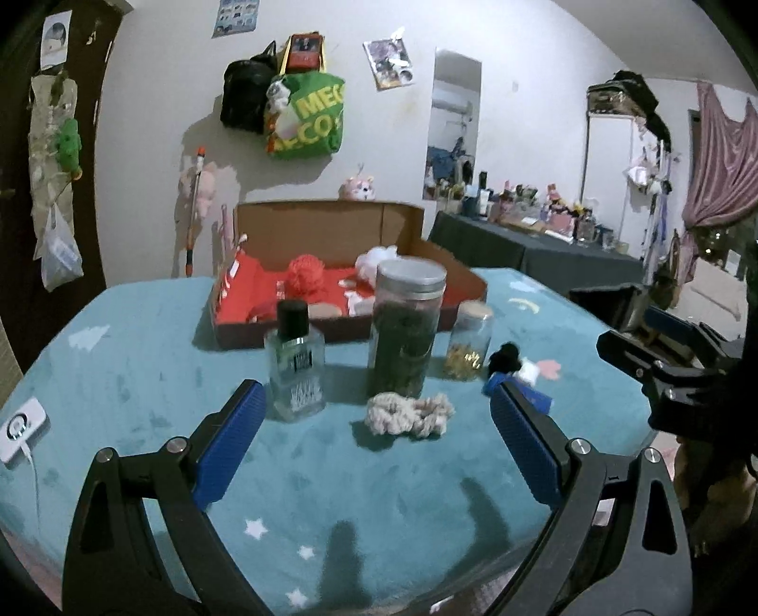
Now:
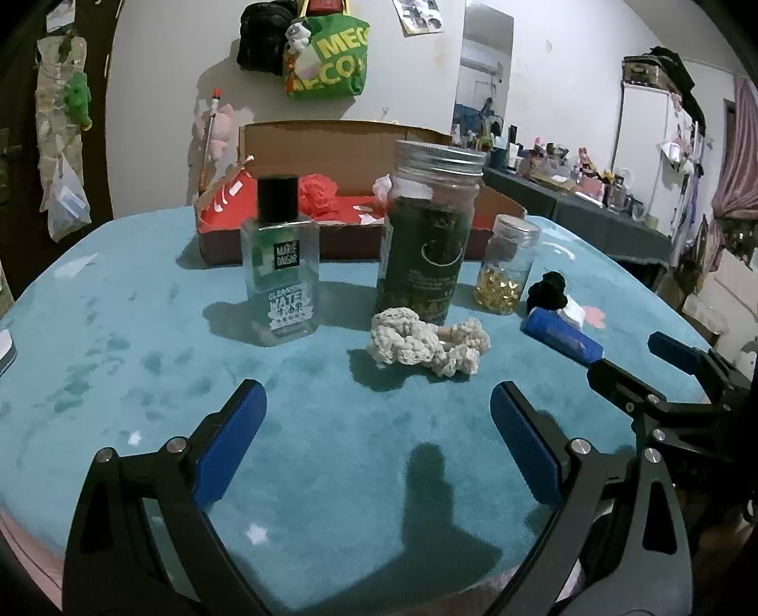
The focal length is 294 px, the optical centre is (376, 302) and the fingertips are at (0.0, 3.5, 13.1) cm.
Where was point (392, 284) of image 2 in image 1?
[380, 372]
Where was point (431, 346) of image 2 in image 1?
[410, 419]
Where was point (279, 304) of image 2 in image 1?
[298, 394]
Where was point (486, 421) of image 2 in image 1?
[453, 464]
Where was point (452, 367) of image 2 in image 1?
[426, 431]
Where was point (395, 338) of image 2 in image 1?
[385, 416]
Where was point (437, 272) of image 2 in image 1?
[412, 363]
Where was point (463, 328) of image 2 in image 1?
[434, 401]
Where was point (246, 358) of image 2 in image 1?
[276, 433]
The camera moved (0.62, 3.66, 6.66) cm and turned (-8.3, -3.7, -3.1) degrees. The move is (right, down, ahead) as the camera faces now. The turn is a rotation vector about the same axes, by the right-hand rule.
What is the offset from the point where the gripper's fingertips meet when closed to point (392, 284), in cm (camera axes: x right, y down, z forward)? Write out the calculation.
Same point in image 1: (380, 372)
Lens distortion: small
Without the rotation = (380, 372) rotated by (8.3, 3.7, 3.1) degrees = (396, 329)
Shift in y = 329 - 284 = 45 px
Pixels from centre = 329 - 302 = 27 px
Depth = (focal length * move down - pixels from centre * move ahead) / shift = (294 * 3.66 - 27 * 6.66) / 45 = (1076.04 - 179.82) / 45 = 896.22 / 45 = 19.9 cm
Right of the camera = (x - centre x) * depth / focal length = (392 - 376) * 19.9 / 294 = 1.1 cm
Down from the camera = (y - centre y) * depth / focal length = (284 - 302) * 19.9 / 294 = -1.2 cm
From the fingertips = (right, down, depth) - fingertips = (1.1, -1.2, 19.9) - (0.0, 3.5, 13.1) = (1.1, -4.7, 6.8) cm
Between the fingers? no
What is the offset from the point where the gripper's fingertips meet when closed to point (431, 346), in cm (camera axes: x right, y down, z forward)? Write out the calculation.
Same point in image 1: (410, 419)
Lens distortion: too large to triangulate
Depth by eye: about 16.0 cm
Right of the camera = (x - centre x) * depth / focal length = (431 - 376) * 16.0 / 294 = 3.0 cm
Down from the camera = (y - centre y) * depth / focal length = (346 - 302) * 16.0 / 294 = 2.4 cm
From the fingertips = (right, down, depth) - fingertips = (3.0, 2.4, 16.0) - (0.0, 3.5, 13.1) = (3.0, -1.1, 2.9) cm
Between the fingers? no
